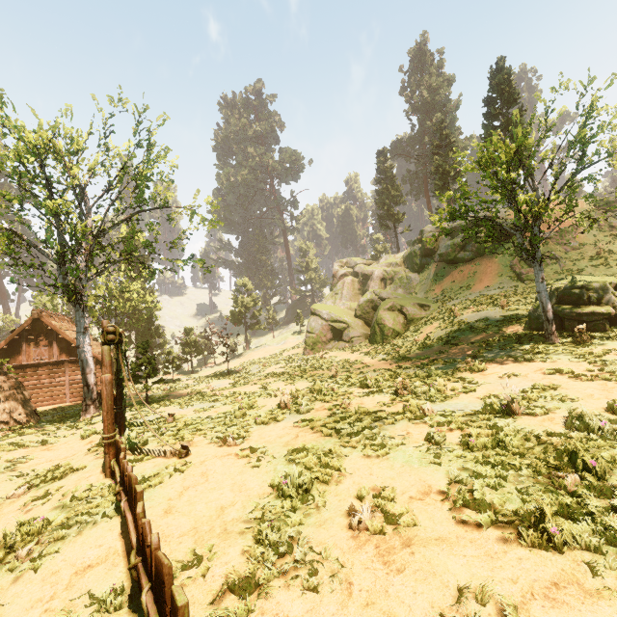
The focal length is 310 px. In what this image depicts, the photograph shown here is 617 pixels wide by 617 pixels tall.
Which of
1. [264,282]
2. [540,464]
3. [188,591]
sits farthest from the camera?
[264,282]

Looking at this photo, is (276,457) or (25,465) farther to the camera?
(25,465)

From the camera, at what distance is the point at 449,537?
4.27 meters

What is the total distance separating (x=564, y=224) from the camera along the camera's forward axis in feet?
85.1

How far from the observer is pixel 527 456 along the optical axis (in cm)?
584

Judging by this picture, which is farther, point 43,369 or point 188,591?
point 43,369

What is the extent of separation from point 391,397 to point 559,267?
71.7 feet

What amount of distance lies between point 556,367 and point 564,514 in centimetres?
870

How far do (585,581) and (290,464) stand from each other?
5.10 m

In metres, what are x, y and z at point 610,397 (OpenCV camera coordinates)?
(7.90, 2.33, 8.06)

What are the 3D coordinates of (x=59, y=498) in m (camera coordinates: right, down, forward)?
(-5.58, 4.26, 6.91)

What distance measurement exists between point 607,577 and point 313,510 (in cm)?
381

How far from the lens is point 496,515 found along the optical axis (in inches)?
176

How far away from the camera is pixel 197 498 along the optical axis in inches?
248

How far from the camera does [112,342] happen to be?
8.05 m

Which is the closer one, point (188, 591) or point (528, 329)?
point (188, 591)

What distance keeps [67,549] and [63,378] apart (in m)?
26.5

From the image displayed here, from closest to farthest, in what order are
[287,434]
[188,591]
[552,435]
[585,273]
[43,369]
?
1. [188,591]
2. [552,435]
3. [287,434]
4. [585,273]
5. [43,369]

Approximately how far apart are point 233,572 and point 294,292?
208 ft

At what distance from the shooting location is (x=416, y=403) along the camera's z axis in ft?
30.6

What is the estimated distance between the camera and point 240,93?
257 ft

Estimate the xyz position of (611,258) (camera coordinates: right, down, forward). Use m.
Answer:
(21.74, -3.56, 22.12)

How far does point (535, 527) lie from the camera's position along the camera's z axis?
4.11 metres
